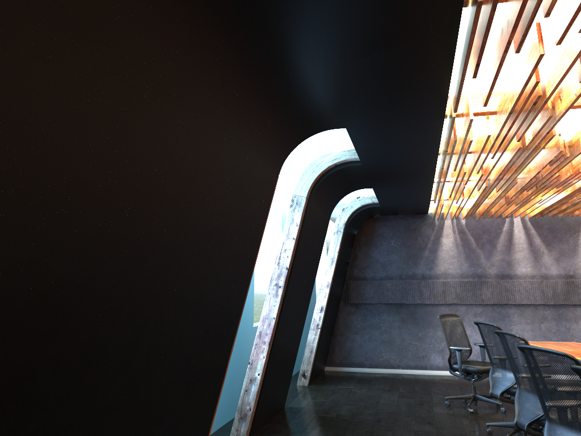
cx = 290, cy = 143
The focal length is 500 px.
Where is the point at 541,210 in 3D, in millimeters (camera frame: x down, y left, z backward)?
(1181, -4427, -8774)

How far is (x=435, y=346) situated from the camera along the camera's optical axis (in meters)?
9.64

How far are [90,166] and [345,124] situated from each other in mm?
2752

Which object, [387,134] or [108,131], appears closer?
[108,131]

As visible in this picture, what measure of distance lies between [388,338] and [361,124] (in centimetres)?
684

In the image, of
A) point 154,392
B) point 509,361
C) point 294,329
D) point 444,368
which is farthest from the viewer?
point 444,368

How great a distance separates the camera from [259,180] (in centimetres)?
419

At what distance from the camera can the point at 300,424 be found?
607 cm

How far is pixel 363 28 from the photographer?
9.36ft

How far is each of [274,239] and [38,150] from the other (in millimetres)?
7755

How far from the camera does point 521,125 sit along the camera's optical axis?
13.6 feet

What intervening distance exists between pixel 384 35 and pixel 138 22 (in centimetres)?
143

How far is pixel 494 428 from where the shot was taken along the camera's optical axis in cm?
588

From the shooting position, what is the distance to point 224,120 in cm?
330

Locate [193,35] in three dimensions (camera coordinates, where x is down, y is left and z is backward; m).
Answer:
(-0.56, 0.50, -2.58)

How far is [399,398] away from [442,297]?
2804 millimetres

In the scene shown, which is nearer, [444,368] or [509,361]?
[509,361]

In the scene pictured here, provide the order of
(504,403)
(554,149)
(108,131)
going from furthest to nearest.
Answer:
(504,403)
(554,149)
(108,131)

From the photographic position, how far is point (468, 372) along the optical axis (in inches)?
268

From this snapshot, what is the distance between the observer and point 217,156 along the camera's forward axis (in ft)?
10.8

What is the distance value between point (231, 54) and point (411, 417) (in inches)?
223

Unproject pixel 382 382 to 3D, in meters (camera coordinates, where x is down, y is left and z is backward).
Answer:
(4.18, -1.60, -8.69)

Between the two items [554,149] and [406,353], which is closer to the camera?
[554,149]
